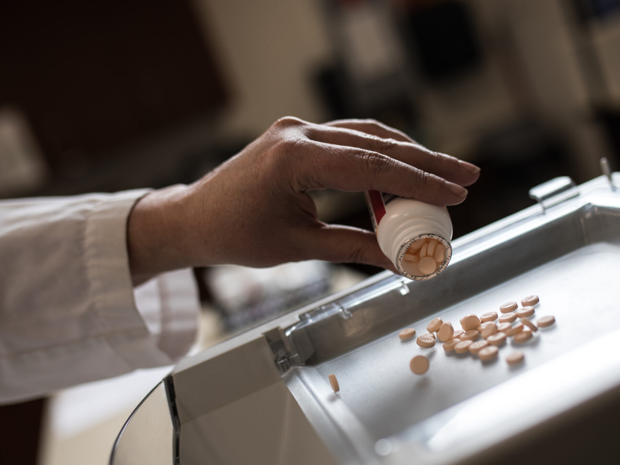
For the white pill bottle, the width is 3.8 centimetres.
